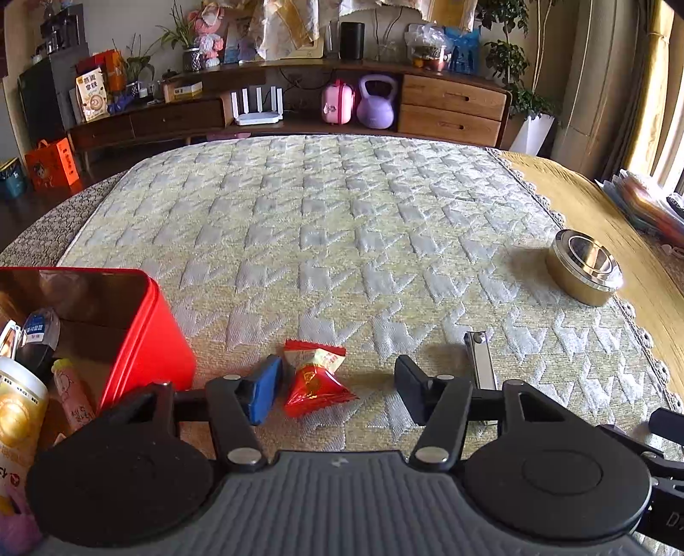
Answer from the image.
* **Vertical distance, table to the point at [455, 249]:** 0.0 cm.
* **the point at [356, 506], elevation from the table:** 9.1 cm.
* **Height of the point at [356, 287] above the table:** 0.0 cm.
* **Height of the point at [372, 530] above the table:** 9.4 cm.
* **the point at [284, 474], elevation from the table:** 8.7 cm.
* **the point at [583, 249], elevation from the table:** 2.3 cm.
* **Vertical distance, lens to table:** 15.1 cm.
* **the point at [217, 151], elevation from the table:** 1.5 cm.
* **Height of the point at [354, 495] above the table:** 8.9 cm.
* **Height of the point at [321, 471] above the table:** 8.6 cm.
